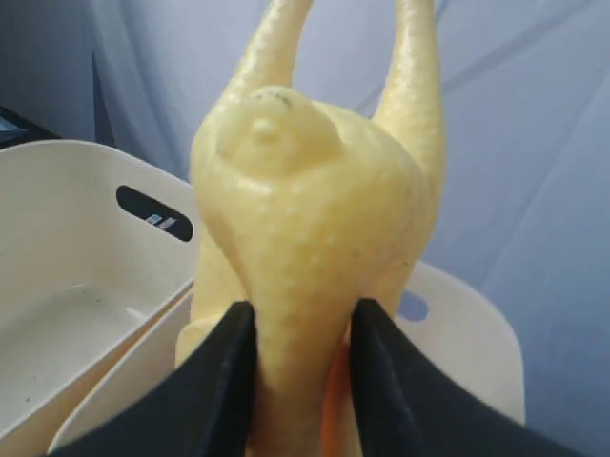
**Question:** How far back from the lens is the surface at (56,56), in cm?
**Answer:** 89.0 centimeters

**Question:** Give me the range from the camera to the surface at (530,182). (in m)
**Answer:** 0.399 meters

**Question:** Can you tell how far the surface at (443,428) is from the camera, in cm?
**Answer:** 6.4 centimeters

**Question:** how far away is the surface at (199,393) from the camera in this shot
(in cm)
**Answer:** 7.6 centimeters

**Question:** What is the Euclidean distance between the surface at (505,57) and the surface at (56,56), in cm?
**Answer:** 82.8 centimeters

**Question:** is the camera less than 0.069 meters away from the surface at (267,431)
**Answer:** no

